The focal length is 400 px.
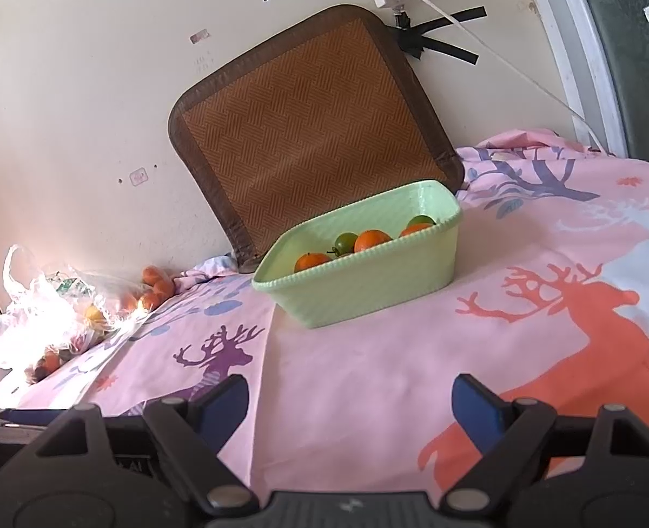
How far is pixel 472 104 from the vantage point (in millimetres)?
576

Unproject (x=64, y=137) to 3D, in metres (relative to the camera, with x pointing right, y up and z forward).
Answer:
(-0.477, 0.235, 0.604)

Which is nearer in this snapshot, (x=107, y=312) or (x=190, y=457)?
(x=190, y=457)

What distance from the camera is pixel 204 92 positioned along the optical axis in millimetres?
571

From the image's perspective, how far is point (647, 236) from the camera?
8.83 inches

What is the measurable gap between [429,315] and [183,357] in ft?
0.780

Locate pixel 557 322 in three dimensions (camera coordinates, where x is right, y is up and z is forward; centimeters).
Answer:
(13.2, -3.2, 20.1)

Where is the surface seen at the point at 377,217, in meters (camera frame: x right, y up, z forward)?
(0.054, 0.048, 0.415)

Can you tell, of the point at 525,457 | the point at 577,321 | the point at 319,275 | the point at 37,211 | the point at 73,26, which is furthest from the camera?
the point at 37,211

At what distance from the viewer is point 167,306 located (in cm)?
58.3

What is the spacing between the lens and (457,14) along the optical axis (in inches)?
20.77

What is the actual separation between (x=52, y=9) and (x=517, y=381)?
0.885 meters

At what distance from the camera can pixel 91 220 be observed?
0.655 m

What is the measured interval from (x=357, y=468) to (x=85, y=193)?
2.253 ft

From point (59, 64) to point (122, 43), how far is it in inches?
5.58

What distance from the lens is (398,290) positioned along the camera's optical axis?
28.7 cm

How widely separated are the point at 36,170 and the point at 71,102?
153mm

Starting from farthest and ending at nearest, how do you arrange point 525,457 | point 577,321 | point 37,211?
point 37,211
point 577,321
point 525,457

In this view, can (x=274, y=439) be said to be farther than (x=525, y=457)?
Yes

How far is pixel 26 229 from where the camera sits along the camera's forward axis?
66.1cm

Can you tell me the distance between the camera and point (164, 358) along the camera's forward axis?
0.381 metres

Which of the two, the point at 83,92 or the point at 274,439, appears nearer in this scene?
the point at 274,439

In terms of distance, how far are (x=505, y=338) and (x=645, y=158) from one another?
47.7cm
